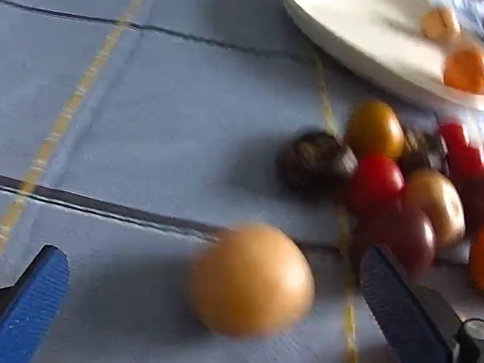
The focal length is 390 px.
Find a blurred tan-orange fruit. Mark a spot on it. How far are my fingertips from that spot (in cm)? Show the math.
Where the fingertips would meet: at (213, 247), depth ≈ 13.1 cm
Blurred tan-orange fruit: at (251, 278), depth ≈ 12.2 cm
Ahead = object depth - fingertip depth = 12.2 - 13.1 = -0.9 cm
Right of the fingertips ≈ 1.3 cm
Down from the fingertips ≈ 0.9 cm
Straight-line distance = √(ahead² + right² + down²) = √((-0.9)² + 1.3² + 0.9²) = 1.8 cm
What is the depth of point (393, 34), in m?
0.372
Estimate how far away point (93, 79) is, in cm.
23.0
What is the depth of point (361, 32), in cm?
35.0
